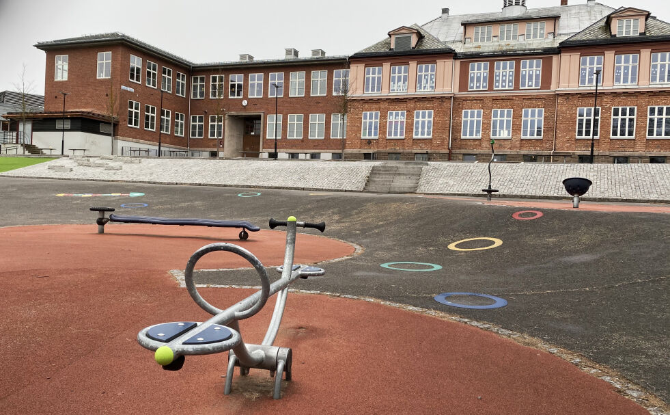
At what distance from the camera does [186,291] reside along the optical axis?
254 inches

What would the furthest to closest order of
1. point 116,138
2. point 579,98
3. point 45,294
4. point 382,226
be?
point 116,138
point 579,98
point 382,226
point 45,294

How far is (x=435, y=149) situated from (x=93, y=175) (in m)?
26.2

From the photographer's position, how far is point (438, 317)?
5.85 meters

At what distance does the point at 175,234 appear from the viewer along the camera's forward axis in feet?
43.1

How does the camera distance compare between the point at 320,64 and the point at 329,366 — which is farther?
the point at 320,64

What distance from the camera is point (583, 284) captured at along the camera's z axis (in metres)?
7.82

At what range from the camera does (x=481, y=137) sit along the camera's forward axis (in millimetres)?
41062

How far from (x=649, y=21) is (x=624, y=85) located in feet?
21.2

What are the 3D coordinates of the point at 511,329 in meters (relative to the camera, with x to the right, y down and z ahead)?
(1.96, 1.35, 5.47)

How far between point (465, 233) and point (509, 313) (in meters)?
6.69

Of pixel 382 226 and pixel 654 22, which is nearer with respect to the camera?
pixel 382 226

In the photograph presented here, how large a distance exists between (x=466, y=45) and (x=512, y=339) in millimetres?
43980

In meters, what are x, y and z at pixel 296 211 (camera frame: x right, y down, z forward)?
(-1.41, 0.15, 18.20)

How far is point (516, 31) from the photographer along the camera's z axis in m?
43.8

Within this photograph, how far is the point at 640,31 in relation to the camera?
37.7m

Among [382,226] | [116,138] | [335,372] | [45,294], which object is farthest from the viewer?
[116,138]

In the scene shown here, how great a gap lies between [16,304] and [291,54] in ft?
185

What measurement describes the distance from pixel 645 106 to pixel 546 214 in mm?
30572

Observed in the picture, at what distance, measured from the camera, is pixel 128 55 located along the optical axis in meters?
49.4

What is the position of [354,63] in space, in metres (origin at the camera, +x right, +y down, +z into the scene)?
(1.71, -12.85, 44.28)

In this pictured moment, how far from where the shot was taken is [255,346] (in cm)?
361

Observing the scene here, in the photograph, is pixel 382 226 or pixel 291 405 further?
pixel 382 226
